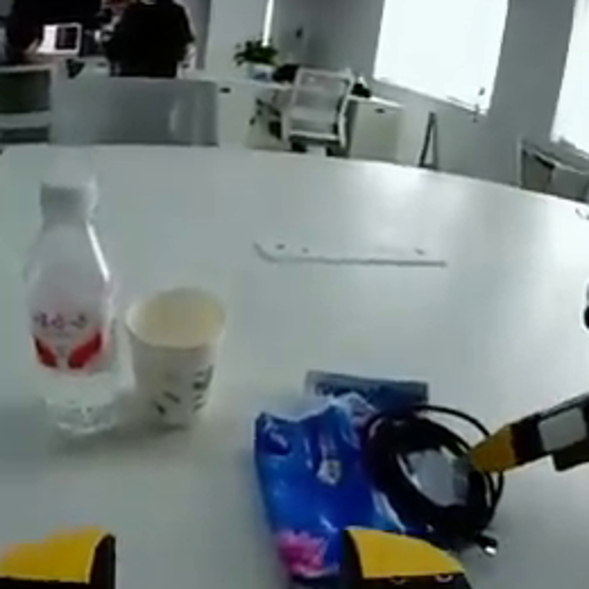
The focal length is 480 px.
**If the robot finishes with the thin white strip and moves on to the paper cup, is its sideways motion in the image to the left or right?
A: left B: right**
A

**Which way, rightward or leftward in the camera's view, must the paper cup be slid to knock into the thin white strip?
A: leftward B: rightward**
B

